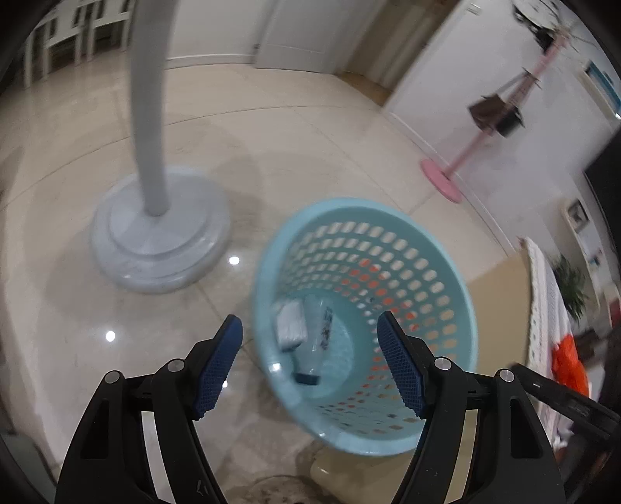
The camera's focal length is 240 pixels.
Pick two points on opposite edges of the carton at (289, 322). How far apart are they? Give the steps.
Actual size ≈ 7.0 cm
Endpoints: (286, 299), (293, 349)
Apparent size = √((293 - 286)² + (349 - 299)²) = 50 px
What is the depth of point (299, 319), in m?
0.318
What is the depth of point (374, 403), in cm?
27.8
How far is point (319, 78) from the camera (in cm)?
156.3
